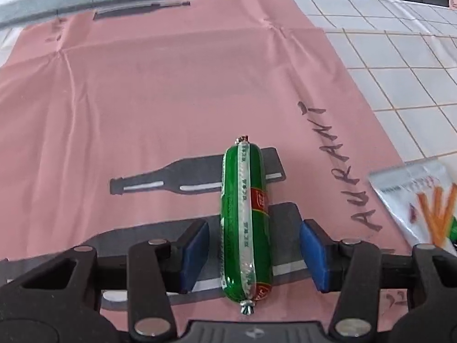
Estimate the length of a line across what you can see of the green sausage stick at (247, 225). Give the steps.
Physical size ~ 2.2 cm
Endpoints: (220, 225), (268, 225)
Size in the image = 268 - 220 = 48 px
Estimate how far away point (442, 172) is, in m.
0.20
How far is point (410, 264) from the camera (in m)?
0.09
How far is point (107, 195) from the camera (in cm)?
17.4
